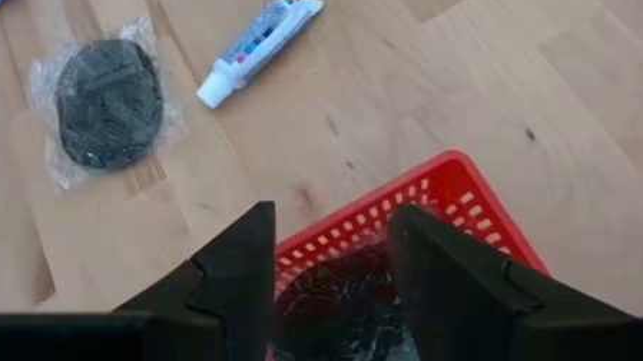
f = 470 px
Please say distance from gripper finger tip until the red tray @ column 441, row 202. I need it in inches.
5.8 in.
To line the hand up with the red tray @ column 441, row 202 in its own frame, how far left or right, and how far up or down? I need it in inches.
Right: 2.7 in and down: 2.2 in.
